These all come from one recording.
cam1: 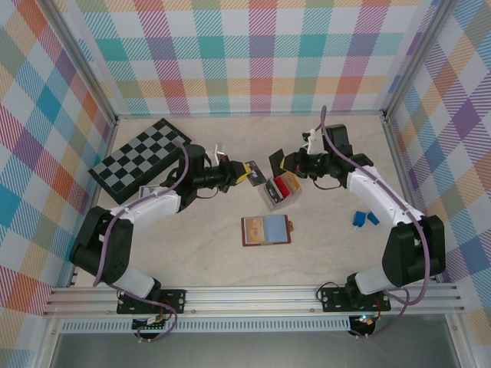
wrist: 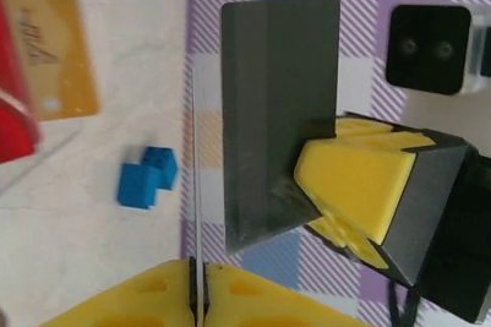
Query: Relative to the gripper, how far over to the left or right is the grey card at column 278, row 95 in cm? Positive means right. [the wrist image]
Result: +2.7
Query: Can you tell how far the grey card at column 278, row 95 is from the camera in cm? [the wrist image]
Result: 16.2
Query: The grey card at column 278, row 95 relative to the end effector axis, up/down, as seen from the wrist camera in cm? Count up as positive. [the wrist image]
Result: +0.5
